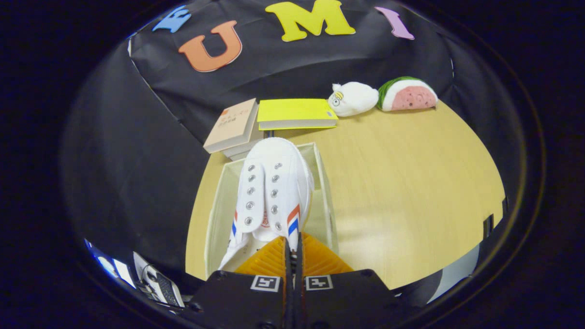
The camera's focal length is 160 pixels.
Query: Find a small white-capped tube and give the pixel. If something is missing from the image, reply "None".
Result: None
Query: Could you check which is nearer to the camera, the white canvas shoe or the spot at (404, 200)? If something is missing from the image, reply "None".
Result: Should be the white canvas shoe.
